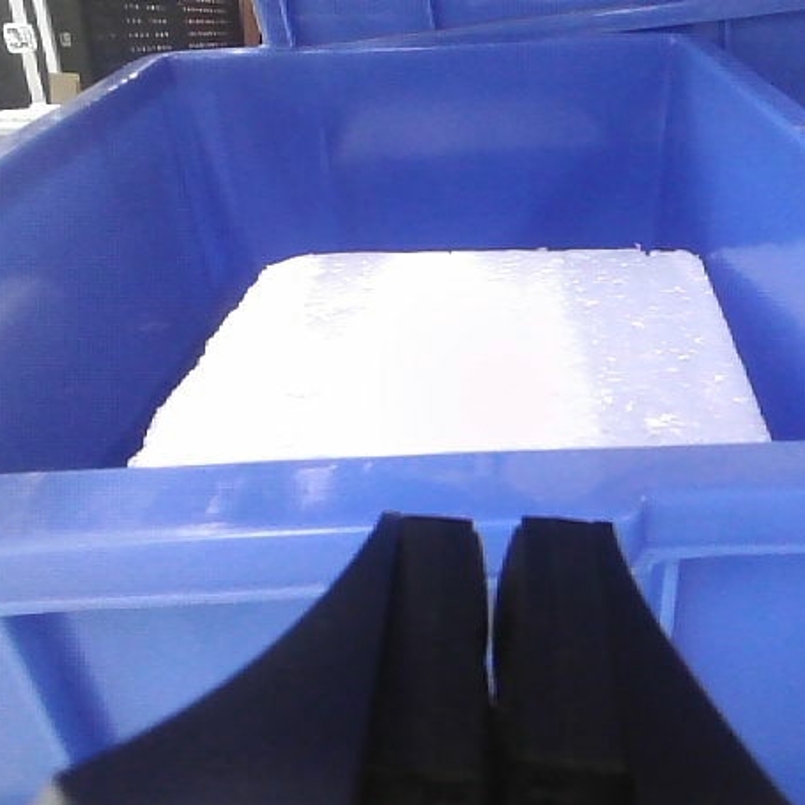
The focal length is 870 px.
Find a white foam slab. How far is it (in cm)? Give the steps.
Pixel: (352, 354)
Endpoints: (200, 362), (732, 340)
Size in the image = √((732 - 200)² + (362 - 340)²) = 532 px
True size ≈ 24.1 cm
Distance = focal length × true size / size in the image = 870 × 24.1 / 532 = 39.4 cm
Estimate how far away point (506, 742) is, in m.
0.08
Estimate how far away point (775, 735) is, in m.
0.21
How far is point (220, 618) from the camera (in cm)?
17.7
